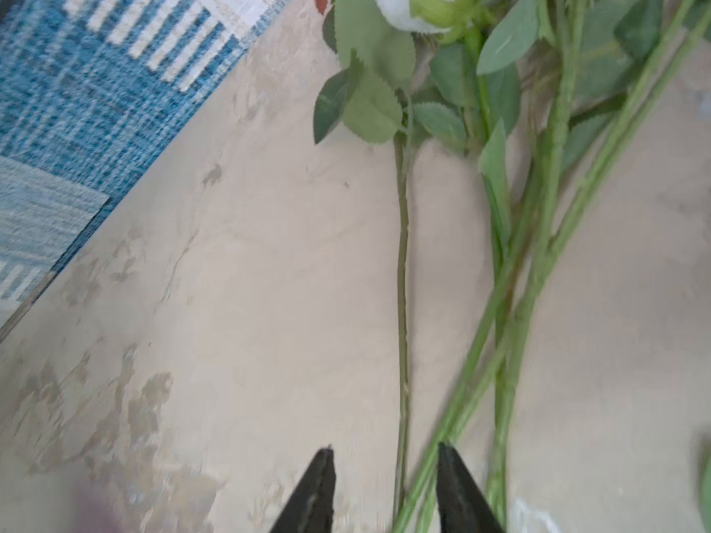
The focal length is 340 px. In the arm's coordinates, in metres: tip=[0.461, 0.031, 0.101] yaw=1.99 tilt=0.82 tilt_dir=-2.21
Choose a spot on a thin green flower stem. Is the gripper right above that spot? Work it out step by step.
Thin green flower stem: at (521, 334)
Going straight down, the gripper lands at: (459, 424)
Error right in the picture ≈ 0.032 m
Error up in the picture ≈ 0.038 m
Picture right, in the arm's axes = (cos(yaw), sin(yaw)) = (cos(1.99), sin(1.99)) = (-0.407, 0.913)
Picture up, in the arm's axes = (-sin(yaw), cos(yaw)) = (-0.913, -0.407)
Move = error right * picture right + error up * picture up = 0.032 * (-0.407, 0.913) + 0.038 * (-0.913, -0.407) = (-0.048, 0.014) m
Target = tip + move = (0.461, 0.031) + (-0.048, 0.014) = (0.413, 0.045) m
Length of the move = sqrt((-0.048)^2 + 0.014^2) = 0.050 m
Lined up (within 0.02 m)? 0.050 >= 0.02, so no
